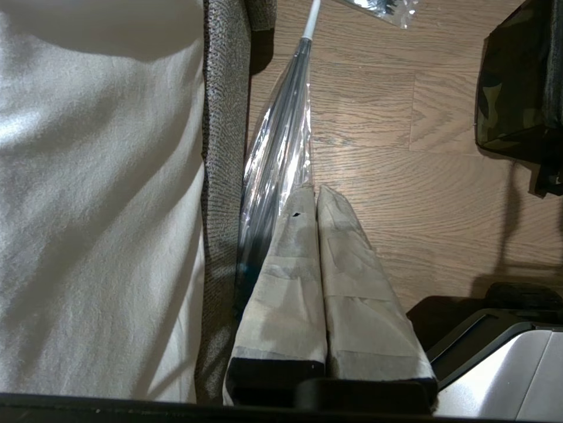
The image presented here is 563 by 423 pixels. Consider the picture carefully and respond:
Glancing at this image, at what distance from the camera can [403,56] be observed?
62.6 cm

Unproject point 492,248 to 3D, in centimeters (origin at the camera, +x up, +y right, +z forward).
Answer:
(-6.2, 34.6, 62.5)

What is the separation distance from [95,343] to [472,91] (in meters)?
0.66

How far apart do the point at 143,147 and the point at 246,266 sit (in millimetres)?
401

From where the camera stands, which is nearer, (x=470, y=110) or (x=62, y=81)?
(x=62, y=81)

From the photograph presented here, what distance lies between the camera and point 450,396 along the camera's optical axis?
1.242 feet

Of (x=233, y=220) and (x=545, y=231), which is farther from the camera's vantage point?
(x=545, y=231)

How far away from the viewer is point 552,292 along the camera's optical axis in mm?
601

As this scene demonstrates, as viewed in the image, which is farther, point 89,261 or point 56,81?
point 89,261

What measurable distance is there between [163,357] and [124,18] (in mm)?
174

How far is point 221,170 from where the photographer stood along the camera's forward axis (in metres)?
0.36

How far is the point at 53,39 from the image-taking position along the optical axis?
0.12m

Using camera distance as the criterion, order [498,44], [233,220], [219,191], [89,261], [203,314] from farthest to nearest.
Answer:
[498,44], [233,220], [219,191], [203,314], [89,261]

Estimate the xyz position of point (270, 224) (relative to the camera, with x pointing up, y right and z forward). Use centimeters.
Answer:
(-2.0, -1.9, 59.1)

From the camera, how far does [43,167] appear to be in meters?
0.11

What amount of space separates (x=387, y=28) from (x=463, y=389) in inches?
21.17

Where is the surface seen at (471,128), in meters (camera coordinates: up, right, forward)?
(0.135, 0.310, 0.626)

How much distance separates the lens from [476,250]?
2.054 ft

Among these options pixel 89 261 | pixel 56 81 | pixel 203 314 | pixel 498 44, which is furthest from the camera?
pixel 498 44

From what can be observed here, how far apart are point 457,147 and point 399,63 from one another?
6.57 inches

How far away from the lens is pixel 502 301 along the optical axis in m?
0.59

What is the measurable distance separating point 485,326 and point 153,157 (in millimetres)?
390

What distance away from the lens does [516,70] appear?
52.4 centimetres
